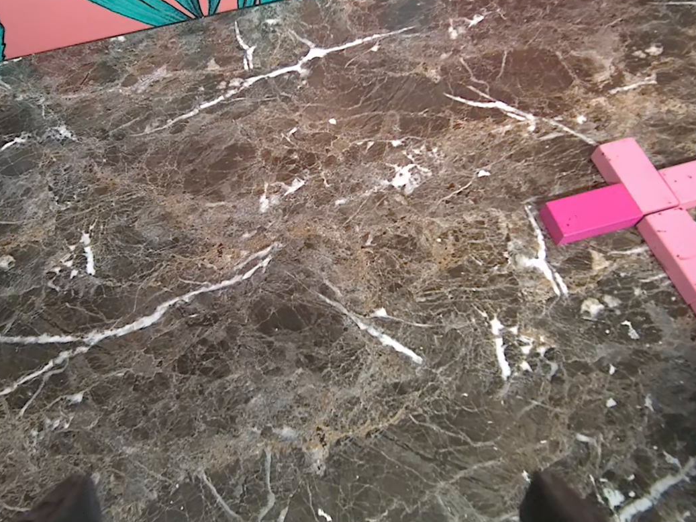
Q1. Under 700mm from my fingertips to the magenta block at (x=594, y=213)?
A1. yes

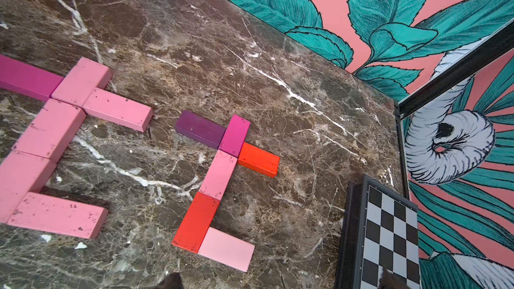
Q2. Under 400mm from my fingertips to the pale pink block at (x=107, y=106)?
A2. yes

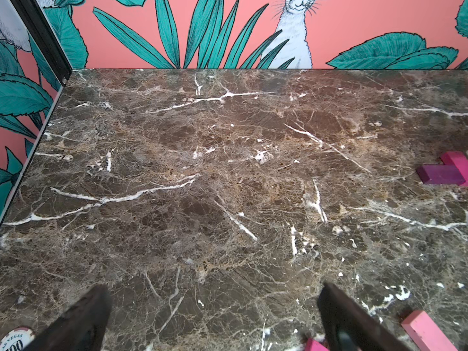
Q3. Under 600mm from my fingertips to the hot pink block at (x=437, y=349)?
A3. yes

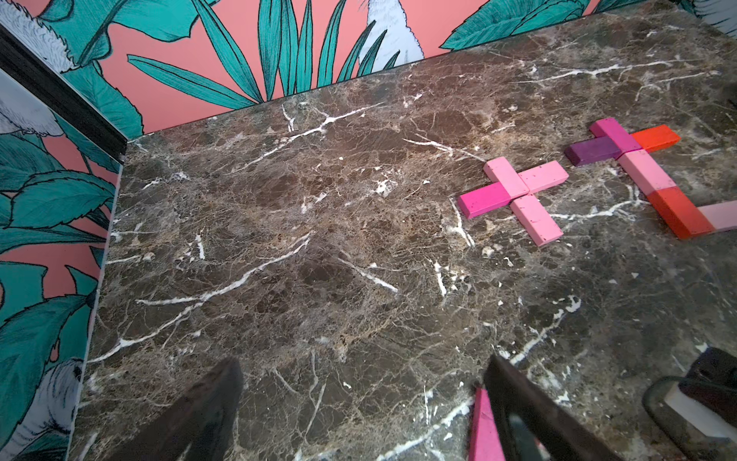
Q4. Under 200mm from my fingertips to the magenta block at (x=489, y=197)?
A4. no

